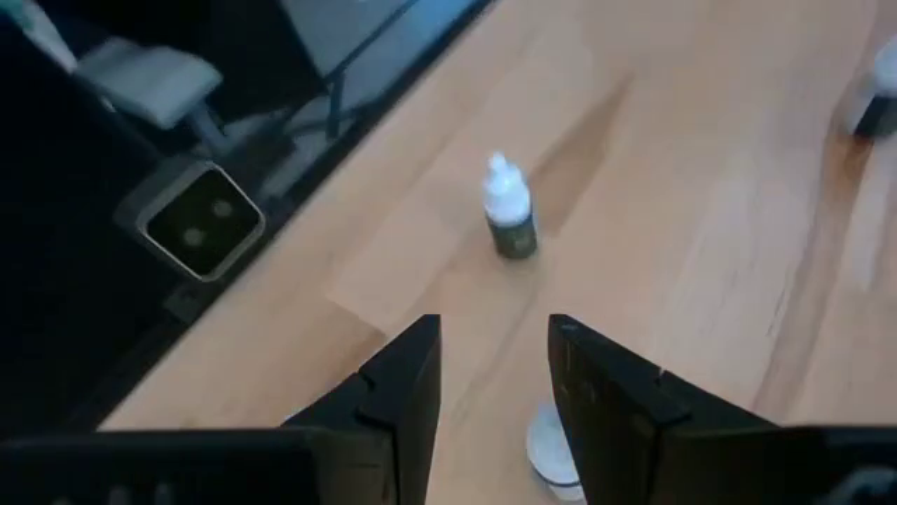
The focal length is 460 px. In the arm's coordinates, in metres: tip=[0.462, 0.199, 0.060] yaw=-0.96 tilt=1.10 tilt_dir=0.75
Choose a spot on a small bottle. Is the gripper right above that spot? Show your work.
Small bottle: pixel (509, 202)
Where the gripper would land: (532, 423)
Gap right in the picture ≈ 0.004 m
Gap up in the picture ≈ 0.068 m
Picture right, in the arm's axes = (cos(yaw), sin(yaw)) = (cos(-0.96), sin(-0.96)) = (0.574, -0.819)
Picture up, in the arm's axes = (-sin(yaw), cos(yaw)) = (0.819, 0.574)
Move = gap right · picture right + gap up · picture up = 0.004 · (0.574, -0.819) + 0.068 · (0.819, 0.574) = (0.058, 0.036) m
New position = tip + move = (0.462, 0.199) + (0.058, 0.036) = (0.520, 0.235) m
Length of the move = √(0.058² + 0.036²) = 0.068 m
Lined up (within 0.02 m)? 0.068 ≥ 0.02, so no
